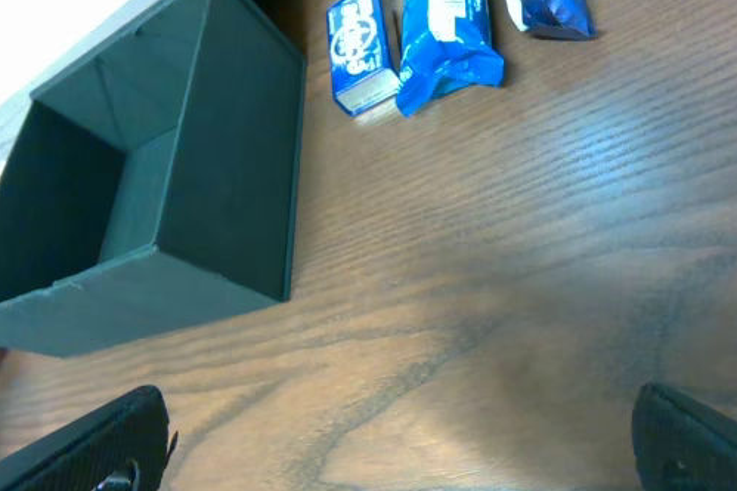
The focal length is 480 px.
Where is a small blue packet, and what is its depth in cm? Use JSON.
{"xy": [451, 59], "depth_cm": 22.5}
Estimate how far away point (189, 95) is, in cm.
22.5
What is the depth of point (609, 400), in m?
0.161
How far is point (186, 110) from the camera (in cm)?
22.2
